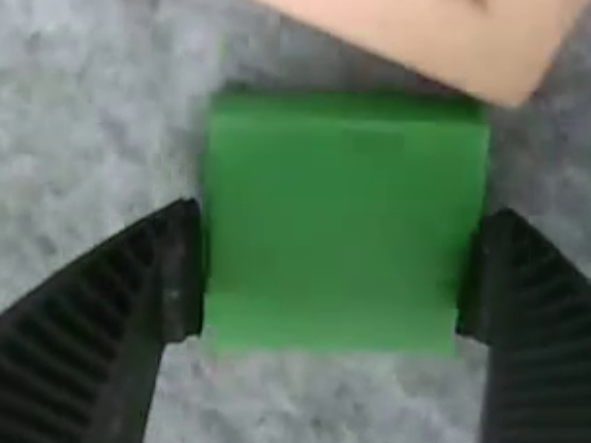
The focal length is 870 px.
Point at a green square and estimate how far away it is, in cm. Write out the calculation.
Position in the image: (341, 199)
Opposite edges: (206, 221), (474, 224)
Apparent size = √((474 − 206)² + (224 − 221)²) = 268 px
Physical size ≈ 3.5 cm
Depth = focal length × physical size ÷ apparent size = 870 × 3.5 ÷ 268 = 11.4 cm
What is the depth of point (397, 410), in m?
0.136
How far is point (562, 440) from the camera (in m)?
0.084
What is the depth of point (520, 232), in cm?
11.7
